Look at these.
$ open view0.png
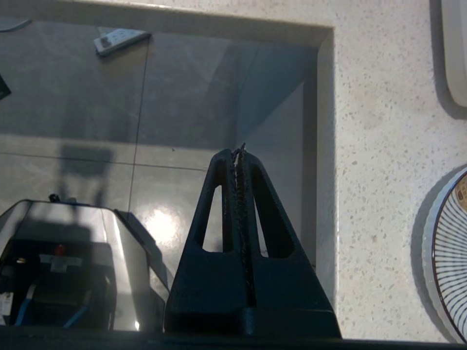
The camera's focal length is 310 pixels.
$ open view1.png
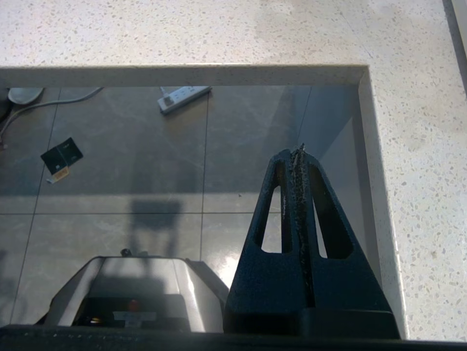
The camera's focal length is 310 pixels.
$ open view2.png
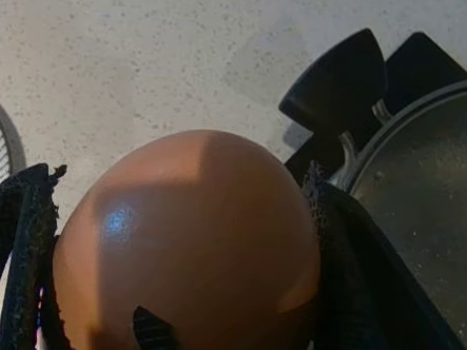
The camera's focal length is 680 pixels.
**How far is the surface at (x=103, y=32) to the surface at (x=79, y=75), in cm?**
About 3.9 cm.

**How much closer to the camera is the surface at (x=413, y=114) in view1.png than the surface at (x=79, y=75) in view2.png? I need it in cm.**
21.3 cm.

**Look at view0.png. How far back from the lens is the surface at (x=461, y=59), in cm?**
About 26.7 cm.

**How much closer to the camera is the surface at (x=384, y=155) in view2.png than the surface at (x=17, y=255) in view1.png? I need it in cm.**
72.9 cm.

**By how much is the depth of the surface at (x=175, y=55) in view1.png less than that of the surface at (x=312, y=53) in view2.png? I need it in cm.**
21.3 cm.

